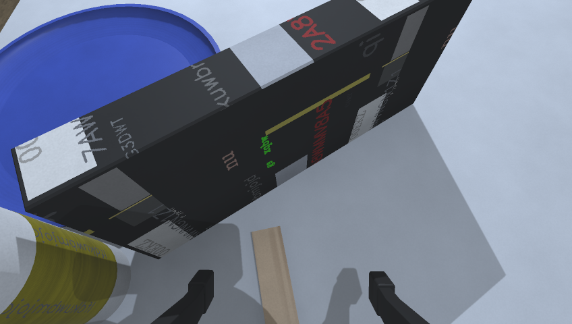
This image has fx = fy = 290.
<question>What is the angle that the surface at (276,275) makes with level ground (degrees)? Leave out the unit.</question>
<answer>0</answer>
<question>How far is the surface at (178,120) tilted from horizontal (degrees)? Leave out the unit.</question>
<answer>0</answer>
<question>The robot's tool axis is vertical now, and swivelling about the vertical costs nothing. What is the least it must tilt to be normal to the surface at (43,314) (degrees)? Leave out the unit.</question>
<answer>90</answer>
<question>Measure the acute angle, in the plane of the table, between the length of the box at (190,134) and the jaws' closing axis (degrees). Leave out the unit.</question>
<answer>34</answer>
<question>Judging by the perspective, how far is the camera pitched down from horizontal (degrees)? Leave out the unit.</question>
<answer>63</answer>
